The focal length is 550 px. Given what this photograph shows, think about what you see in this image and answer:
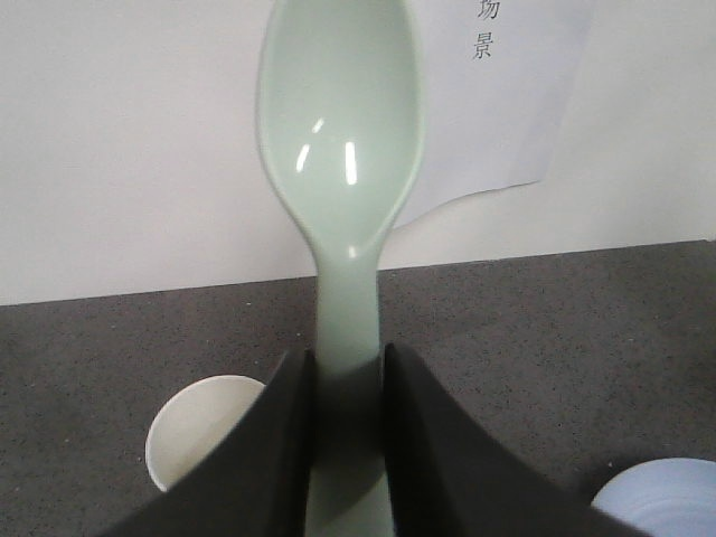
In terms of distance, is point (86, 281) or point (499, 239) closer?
point (86, 281)

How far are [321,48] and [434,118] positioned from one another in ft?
1.325

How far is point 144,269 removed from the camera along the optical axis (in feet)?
2.090

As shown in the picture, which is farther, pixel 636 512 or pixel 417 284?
pixel 417 284

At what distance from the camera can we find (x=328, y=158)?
0.401ft

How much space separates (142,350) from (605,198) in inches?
21.98

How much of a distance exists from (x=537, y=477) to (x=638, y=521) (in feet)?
1.467

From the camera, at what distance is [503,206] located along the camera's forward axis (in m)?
0.658

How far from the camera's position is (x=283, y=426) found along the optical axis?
84 millimetres

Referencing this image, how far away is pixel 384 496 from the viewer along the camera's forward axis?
0.347 feet

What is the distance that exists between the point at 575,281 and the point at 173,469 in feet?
1.636

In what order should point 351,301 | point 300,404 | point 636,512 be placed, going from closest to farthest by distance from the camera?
point 300,404
point 351,301
point 636,512

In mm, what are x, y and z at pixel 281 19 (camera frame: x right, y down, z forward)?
(-15, -52, 127)

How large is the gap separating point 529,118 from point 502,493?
55.9 centimetres

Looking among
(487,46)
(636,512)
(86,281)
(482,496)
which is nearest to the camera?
(482,496)

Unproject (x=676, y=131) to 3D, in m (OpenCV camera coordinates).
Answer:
(0.369, -0.128, 0.624)

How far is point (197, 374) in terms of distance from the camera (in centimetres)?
55.2

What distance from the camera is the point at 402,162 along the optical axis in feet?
0.406

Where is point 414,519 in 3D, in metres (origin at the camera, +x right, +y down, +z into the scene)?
(0.010, 0.040, 0.082)

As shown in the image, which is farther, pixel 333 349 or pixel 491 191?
pixel 491 191

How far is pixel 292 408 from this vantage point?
89 millimetres

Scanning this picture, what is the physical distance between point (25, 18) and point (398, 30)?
1.492 feet

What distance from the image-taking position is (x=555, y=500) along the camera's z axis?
6.5 cm
